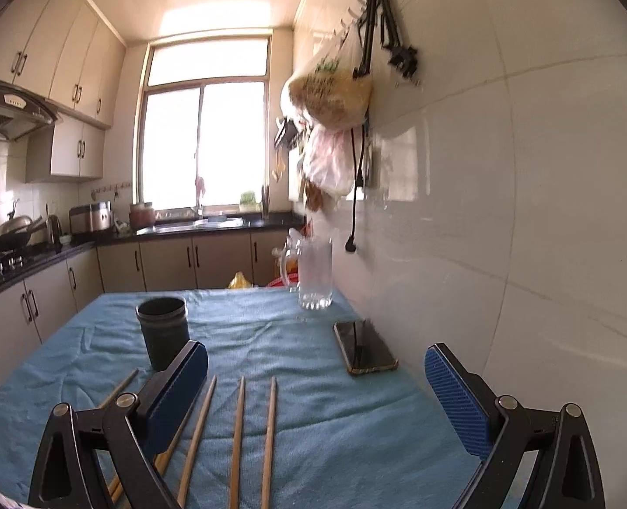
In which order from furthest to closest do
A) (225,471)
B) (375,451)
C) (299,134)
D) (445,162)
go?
(299,134) → (445,162) → (375,451) → (225,471)

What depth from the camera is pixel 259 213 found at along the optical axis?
2114 mm

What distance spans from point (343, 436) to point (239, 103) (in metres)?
2.384

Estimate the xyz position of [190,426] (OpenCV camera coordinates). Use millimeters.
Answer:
(-146, 200, 243)

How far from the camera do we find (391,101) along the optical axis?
564mm

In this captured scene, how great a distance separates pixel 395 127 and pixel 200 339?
24.39 inches

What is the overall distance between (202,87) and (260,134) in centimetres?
71.5

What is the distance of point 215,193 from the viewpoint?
2096 mm

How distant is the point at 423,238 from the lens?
0.507 m

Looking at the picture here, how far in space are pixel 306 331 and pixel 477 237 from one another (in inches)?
13.67

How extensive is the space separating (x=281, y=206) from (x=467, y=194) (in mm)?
1804

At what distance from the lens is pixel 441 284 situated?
1.493 ft

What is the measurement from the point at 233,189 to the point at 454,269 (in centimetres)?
201.0

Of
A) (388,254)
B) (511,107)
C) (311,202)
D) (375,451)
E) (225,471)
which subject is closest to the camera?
(225,471)

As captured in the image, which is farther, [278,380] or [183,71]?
[183,71]

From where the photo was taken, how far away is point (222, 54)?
1.836 m

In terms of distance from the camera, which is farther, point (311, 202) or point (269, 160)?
point (269, 160)

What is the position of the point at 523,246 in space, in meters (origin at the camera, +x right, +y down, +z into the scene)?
(0.275, -0.014, 0.274)

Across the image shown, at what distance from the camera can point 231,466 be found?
0.642 feet

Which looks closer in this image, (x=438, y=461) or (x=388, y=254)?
(x=438, y=461)

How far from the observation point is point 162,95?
5.911 feet

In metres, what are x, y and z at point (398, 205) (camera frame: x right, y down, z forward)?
(0.197, -0.114, 0.595)

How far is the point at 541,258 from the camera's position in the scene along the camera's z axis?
0.244 m
